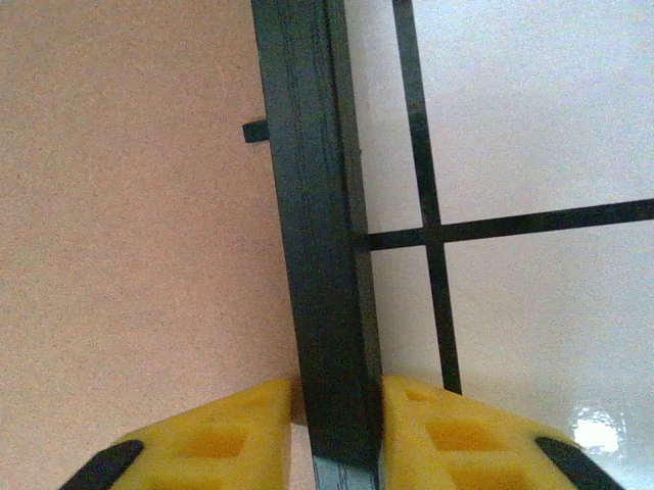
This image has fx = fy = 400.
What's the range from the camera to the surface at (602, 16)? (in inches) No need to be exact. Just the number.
3

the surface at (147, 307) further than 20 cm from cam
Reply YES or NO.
NO

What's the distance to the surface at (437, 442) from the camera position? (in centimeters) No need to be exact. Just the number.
7

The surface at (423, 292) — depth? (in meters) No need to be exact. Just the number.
0.09

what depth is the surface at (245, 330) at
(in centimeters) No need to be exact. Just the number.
11

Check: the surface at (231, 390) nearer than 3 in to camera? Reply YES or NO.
NO

